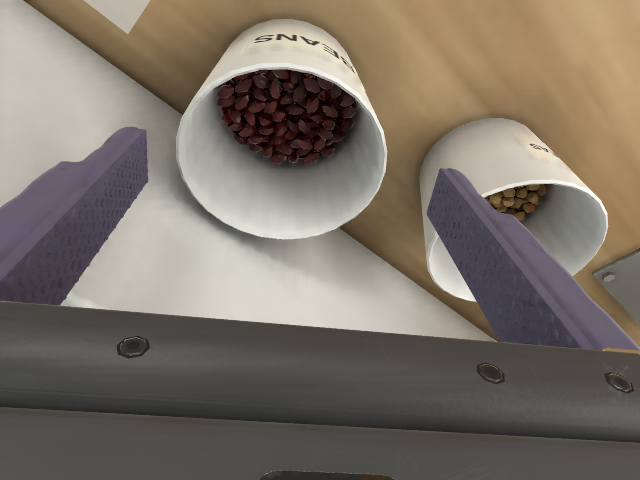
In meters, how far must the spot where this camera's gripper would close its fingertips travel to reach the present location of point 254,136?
0.11

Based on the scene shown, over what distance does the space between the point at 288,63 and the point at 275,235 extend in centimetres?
10.9

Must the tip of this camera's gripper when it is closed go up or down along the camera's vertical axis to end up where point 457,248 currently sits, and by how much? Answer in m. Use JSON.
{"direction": "down", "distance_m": 0.033}

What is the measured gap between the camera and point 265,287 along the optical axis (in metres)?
0.28

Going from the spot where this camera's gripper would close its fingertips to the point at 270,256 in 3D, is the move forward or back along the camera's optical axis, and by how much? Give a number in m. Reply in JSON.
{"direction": "forward", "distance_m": 0.093}

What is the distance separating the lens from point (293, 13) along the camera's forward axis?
27.1cm

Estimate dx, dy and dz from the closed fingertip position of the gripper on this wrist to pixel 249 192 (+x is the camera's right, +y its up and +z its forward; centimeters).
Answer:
(-3.5, 0.1, 9.0)

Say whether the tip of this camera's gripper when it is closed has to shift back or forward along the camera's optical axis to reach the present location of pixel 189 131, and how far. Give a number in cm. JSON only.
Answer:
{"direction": "forward", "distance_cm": 3.7}

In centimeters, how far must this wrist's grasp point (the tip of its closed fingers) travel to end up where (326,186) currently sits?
9.4

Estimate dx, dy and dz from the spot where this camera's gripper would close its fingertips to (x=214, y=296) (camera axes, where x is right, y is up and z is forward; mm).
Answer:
(-45, -60, 38)

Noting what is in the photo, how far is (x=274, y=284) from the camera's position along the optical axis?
286mm

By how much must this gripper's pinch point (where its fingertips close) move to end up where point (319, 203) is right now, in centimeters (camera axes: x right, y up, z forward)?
(1.1, -0.6, 8.7)

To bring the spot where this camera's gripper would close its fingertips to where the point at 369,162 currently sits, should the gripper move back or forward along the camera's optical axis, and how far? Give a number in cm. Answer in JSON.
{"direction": "forward", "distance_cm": 6.0}

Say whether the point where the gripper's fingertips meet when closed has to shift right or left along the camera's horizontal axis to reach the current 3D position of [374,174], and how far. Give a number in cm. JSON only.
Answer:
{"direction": "right", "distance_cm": 4.2}

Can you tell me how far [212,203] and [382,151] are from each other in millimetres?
103

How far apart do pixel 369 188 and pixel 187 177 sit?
102 millimetres

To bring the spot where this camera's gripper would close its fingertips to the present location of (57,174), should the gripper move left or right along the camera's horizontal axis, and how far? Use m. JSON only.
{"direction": "left", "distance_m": 0.070}

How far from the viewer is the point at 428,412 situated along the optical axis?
0.223 ft

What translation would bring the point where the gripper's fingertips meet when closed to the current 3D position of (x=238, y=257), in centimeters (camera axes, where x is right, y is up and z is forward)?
(-3.8, -4.0, 6.9)

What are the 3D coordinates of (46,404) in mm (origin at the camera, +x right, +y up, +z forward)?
(-36, -22, 61)
